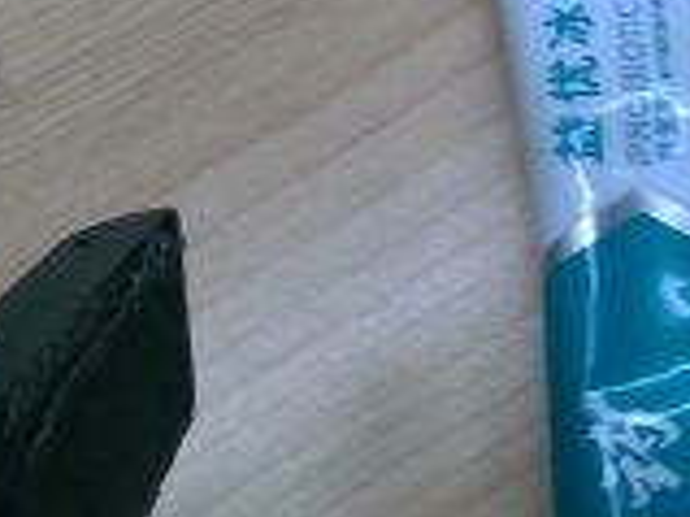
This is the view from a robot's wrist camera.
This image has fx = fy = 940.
Work out whether the point at <501, 445> or the point at <631, 514> is the more distant one. -> the point at <501, 445>
Compute the depth of the teal-and-white toothpaste tube @ <648, 341> in camera coordinates. Roughly is fine. -> 133 mm
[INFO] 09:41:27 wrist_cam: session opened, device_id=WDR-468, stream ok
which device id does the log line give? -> The device id is WDR-468.
Tell me the depth offset from the point at <36, 297> to the point at <223, 145>. Roughly is fine. -> 93 mm
Guess how far the point at <618, 197> is from the lens. Roughly is fine. -> 141 mm
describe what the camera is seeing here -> A teal-and-white tube with Chinese lettering lies at the right on a light wood-grain surface, with a dark, angular gripper finger at the lower left.
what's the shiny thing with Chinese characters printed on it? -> It looks like a tube of toothpaste.
